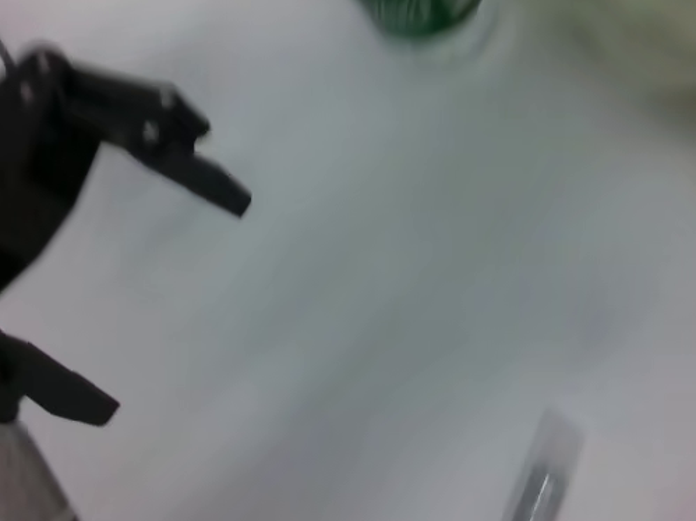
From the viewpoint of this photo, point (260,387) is 15.1 in away.
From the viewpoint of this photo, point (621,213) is 13.5 in away.
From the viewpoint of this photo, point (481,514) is 13.1 in away.
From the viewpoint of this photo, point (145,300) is 16.6 in away.
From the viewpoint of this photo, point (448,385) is 13.8 in away.
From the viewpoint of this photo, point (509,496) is 13.0 in away.
